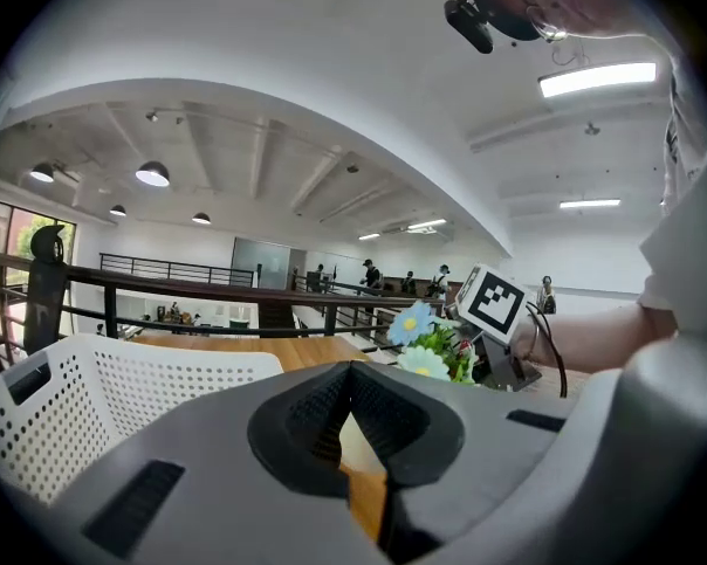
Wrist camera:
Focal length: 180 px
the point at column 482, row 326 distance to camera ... 0.17 meters
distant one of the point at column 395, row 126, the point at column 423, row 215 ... The point at column 423, row 215
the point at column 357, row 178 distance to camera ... 3.81 meters
